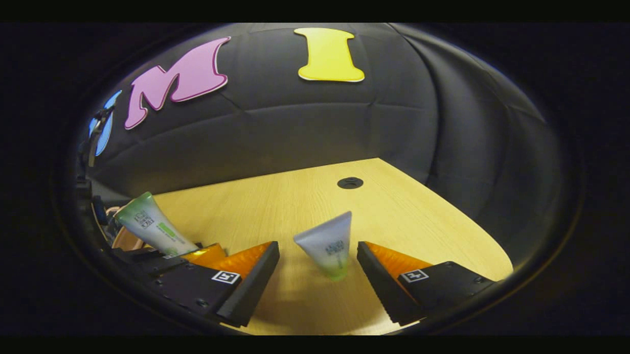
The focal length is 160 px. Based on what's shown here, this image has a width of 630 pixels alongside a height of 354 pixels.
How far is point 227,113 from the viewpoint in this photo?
11.22 inches

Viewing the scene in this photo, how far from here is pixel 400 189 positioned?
0.953ft

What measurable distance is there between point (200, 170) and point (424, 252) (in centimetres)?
55.7

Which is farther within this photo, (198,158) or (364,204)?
(198,158)

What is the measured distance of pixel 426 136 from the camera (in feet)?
1.43

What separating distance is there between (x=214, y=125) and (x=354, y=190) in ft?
1.22

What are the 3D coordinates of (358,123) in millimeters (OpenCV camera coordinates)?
(114, -165, 378)

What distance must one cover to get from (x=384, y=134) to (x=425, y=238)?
1.166 ft

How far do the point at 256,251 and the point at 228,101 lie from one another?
0.35 meters

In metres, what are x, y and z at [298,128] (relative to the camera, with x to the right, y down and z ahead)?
(-0.040, -0.134, 0.361)

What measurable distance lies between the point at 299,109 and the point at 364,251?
339 mm

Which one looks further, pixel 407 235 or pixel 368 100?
pixel 368 100

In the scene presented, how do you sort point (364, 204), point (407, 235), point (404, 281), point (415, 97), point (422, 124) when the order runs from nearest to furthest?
point (404, 281), point (407, 235), point (364, 204), point (415, 97), point (422, 124)

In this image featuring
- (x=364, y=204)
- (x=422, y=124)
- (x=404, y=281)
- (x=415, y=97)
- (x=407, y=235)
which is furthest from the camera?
(x=422, y=124)

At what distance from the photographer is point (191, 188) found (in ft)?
1.34

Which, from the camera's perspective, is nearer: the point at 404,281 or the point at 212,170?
the point at 404,281

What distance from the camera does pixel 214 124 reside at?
292mm

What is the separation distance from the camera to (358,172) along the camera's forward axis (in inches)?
15.19

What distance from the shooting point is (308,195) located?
0.31 metres

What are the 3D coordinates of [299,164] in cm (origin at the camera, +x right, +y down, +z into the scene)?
(-4.3, -4.1, 43.4)

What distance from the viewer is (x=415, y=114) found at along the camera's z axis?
0.38 metres

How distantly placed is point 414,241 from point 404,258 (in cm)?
10.0

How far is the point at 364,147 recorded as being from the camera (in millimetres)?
436
